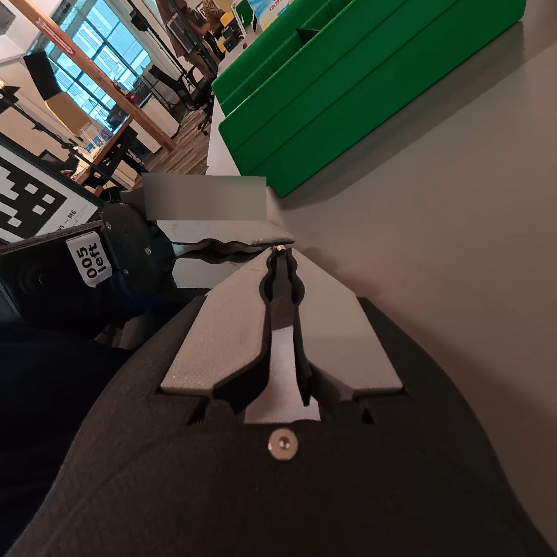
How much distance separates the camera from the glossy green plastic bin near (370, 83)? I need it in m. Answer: It's about 0.218 m away.
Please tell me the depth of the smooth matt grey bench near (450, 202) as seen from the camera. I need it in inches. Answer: The camera is 6.6 in from the smooth matt grey bench near (450, 202).
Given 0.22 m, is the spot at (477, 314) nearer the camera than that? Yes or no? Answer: yes
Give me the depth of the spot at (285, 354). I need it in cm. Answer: Somewhere near 18.4 cm.
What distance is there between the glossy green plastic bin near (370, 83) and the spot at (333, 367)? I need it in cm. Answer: It's about 25.8 cm.
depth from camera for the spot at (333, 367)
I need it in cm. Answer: It's 7.0 cm away.
